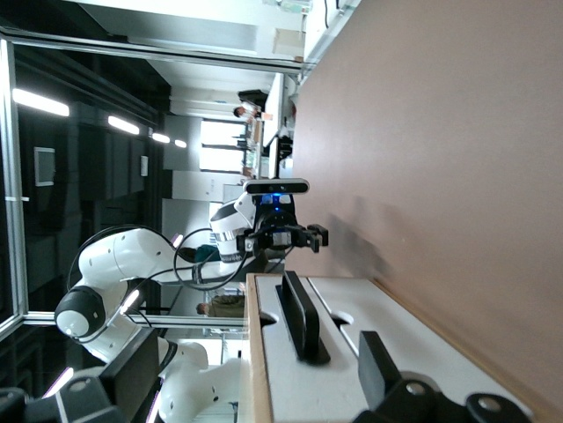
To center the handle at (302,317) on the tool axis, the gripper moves 0.028 meters to the right and 0.048 meters down.
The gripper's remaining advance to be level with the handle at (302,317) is 0.132 meters.
